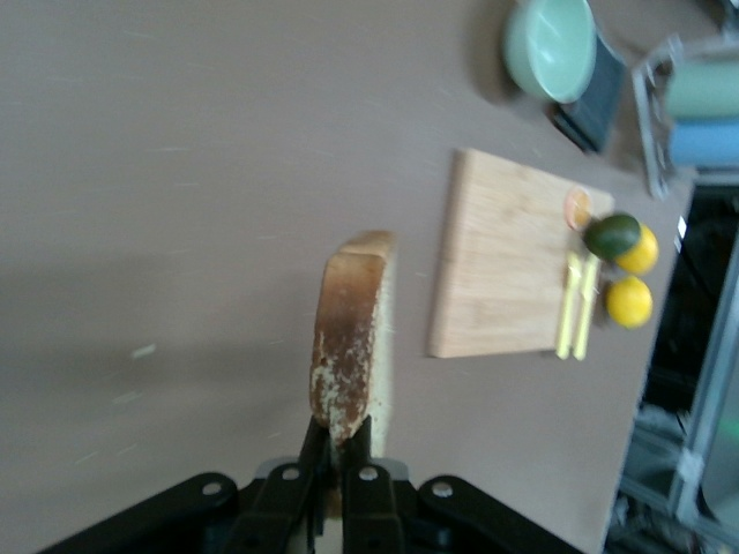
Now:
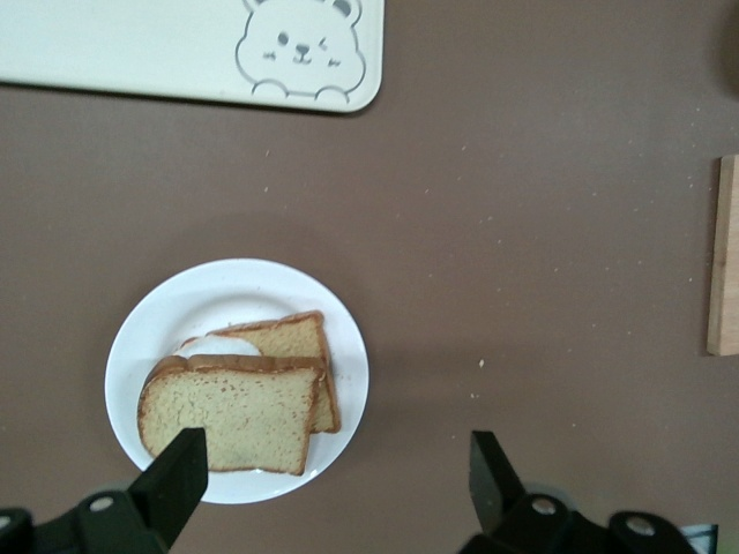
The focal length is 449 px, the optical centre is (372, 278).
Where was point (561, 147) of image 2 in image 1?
[285, 83]
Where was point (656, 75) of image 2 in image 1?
[404, 37]
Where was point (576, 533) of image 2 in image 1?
on the gripper
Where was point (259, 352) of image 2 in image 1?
out of view
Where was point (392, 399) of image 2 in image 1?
out of view
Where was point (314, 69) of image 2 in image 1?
out of view
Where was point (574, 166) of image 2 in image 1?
[299, 113]
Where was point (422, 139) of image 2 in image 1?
out of view
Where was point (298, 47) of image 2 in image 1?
out of view
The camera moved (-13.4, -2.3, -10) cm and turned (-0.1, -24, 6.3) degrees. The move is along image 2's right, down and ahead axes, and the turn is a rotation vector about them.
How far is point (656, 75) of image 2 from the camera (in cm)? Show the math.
Same point in image 1: (404, 37)
Lens distortion: small
Without the rotation = (404, 37) rotated by (0.1, 24, -6.3) degrees = (579, -5)
Parallax in y = -5 − 75 = -80 px
Pixels from centre = -5 − 278 = -283 px
Depth = (focal length × move down − pixels from centre × move ahead) ÷ parallax = (449 × (-2.3) − (-283) × (-10)) ÷ (-80) = (-1032.7 − 2830) ÷ (-80) = -3862.7 ÷ (-80) = 48.3 cm
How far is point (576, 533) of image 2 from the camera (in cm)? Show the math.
Same point in image 1: it moves with the camera, so can't triangulate
Depth ≈ 10.0 cm
